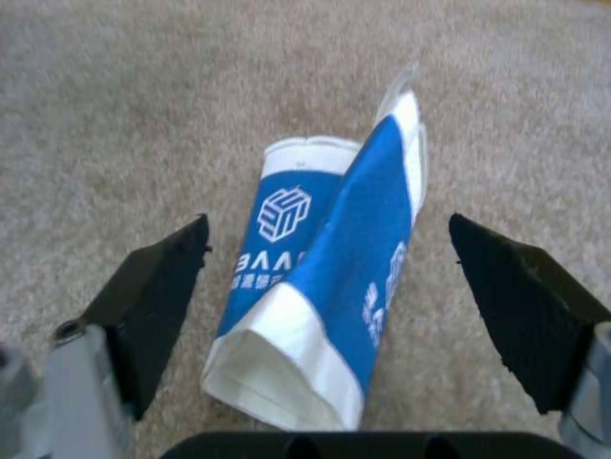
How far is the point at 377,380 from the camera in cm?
15.9

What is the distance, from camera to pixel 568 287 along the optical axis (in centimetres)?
8.1

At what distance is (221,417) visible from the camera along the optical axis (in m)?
0.145

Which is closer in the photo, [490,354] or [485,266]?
[485,266]

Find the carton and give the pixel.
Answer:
(325, 273)

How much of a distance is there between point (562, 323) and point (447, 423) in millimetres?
92

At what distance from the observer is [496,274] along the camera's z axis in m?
0.100

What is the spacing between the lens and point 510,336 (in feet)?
0.308

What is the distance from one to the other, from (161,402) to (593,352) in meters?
0.164

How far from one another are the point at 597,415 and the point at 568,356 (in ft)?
0.033

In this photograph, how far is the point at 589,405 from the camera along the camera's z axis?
2.79 inches

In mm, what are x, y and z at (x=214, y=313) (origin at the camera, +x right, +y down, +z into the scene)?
(-52, 35, 173)

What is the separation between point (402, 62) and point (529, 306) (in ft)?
0.951

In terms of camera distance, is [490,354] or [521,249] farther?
[490,354]

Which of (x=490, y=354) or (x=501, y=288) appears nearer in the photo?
(x=501, y=288)

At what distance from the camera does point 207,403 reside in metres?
0.150

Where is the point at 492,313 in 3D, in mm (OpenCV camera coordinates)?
(62, 20, 101)

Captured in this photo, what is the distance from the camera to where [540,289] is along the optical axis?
0.272 ft
